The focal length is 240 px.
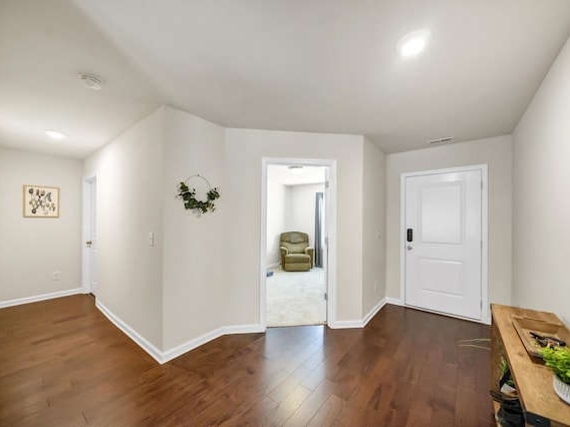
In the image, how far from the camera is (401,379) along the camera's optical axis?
2026mm

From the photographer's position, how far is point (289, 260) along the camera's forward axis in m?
6.10

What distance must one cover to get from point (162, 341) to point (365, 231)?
8.38 ft

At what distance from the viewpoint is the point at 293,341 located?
2642mm

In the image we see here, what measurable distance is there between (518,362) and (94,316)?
4.35 m

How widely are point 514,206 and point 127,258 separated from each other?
4.51 metres

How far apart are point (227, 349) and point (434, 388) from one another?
6.07 ft

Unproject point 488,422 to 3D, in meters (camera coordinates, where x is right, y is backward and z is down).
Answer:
(1.34, -1.59, 1.38)

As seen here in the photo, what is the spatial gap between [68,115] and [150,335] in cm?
244

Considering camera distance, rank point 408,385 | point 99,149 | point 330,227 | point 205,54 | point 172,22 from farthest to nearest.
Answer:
point 99,149, point 330,227, point 408,385, point 205,54, point 172,22

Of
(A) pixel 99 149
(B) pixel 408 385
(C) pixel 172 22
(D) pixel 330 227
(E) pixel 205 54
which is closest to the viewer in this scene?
(C) pixel 172 22

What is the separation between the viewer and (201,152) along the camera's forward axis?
2587 mm

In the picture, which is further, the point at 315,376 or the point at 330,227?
the point at 330,227

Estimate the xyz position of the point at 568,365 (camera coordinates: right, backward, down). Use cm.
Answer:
(105, -89, 56)

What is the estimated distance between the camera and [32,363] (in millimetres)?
2254

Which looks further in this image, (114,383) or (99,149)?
(99,149)

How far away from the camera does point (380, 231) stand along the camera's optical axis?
3.66m

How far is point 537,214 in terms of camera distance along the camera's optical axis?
2.00 m

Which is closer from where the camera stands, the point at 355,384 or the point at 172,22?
the point at 172,22

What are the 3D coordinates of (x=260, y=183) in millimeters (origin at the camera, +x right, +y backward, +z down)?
(-288, -2888, -353)

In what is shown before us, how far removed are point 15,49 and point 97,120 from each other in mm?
1155

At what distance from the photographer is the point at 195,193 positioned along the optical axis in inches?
99.2

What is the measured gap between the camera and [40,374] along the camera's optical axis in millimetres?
2096
